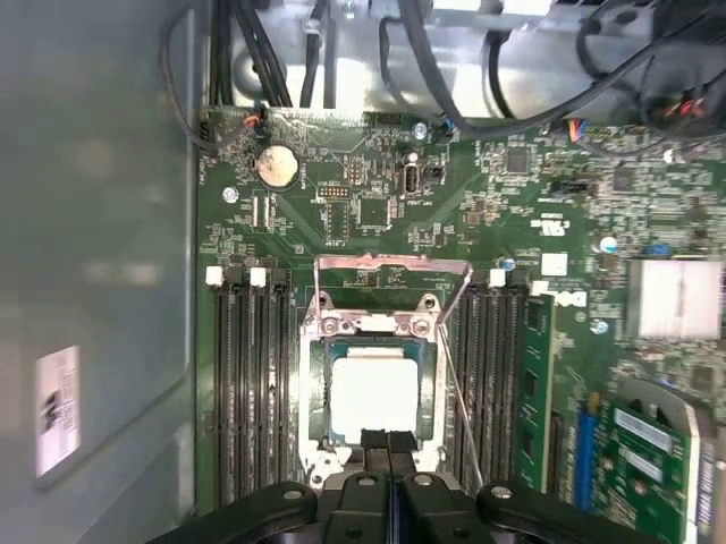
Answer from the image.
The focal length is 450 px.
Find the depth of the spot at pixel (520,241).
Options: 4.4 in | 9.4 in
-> 9.4 in
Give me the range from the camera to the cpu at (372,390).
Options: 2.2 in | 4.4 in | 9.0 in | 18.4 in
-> 9.0 in
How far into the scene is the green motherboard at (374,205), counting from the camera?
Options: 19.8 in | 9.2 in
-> 9.2 in
